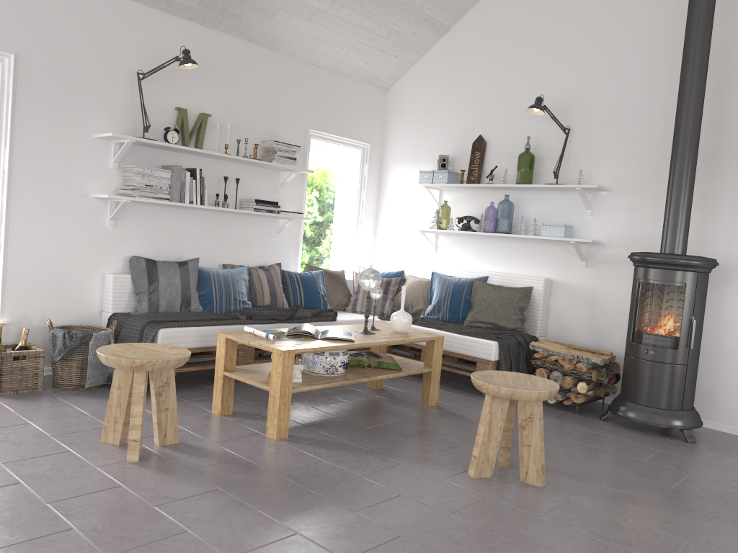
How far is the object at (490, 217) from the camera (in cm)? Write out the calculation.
Endpoints: (491, 201), (489, 232)
Physical span ≈ 27.0 cm
Apparent span = sqrt((491 - 489)^2 + (232 - 201)^2) = 31 px
Focal length ≈ 640 px
Distance = focal length * physical span / apparent span = 640 * 27.0 / 31 = 557.4 cm
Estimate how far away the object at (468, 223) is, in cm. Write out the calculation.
Endpoints: (456, 223), (479, 223)
Physical span ≈ 21.1 cm
Apparent span = 479 - 456 = 23 px
Distance = focal length * physical span / apparent span = 640 * 21.1 / 23 = 587.1 cm
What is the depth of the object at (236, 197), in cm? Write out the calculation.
Endpoints: (237, 177), (236, 208)
Physical span ≈ 25.1 cm
Apparent span = sqrt((237 - 236)^2 + (208 - 177)^2) = 31 px
Distance = focal length * physical span / apparent span = 640 * 25.1 / 31 = 518.2 cm
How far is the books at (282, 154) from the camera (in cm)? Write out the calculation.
Endpoints: (265, 152), (296, 155)
Physical span ≈ 26.8 cm
Apparent span = sqrt((296 - 265)^2 + (155 - 152)^2) = 31 px
Distance = focal length * physical span / apparent span = 640 * 26.8 / 31 = 553.3 cm
